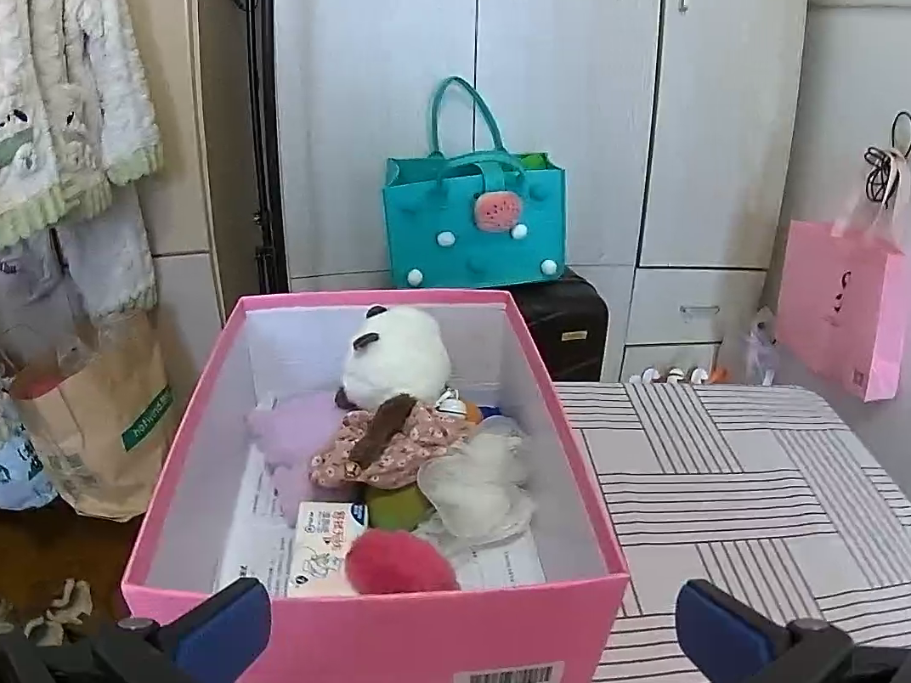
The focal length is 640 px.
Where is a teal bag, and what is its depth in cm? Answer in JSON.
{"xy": [479, 217], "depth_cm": 94.3}
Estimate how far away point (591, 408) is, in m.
0.542
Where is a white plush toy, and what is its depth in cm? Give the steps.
Location: (394, 356)
Opposite edges: (346, 358), (449, 358)
Size in the image = 449 − 346 = 103 px
Actual size ≈ 6.7 cm
Depth = focal length × actual size / size in the image = 640 × 6.7 / 103 = 41.6 cm
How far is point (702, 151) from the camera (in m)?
1.126
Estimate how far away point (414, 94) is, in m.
0.991
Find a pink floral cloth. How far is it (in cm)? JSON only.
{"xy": [427, 432], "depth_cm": 37.3}
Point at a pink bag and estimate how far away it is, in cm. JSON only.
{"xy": [843, 283], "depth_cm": 96.5}
